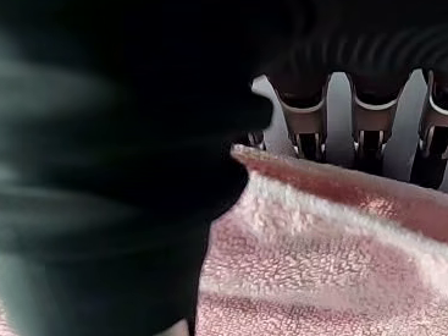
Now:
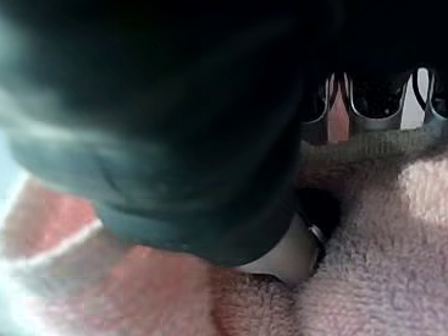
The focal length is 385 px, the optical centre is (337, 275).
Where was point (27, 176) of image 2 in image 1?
out of view
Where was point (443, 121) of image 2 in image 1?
moved
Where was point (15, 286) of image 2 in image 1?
out of view
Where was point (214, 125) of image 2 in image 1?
on the gripper
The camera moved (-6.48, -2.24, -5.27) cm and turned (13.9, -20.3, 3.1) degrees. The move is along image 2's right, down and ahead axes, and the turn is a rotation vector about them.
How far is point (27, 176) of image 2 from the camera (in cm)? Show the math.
Same point in image 1: out of view, so can't triangulate
Depth by eye: about 8.9 cm
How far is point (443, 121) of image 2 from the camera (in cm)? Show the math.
Same point in image 1: it moved, so can't triangulate
Depth by eye: about 10.2 cm
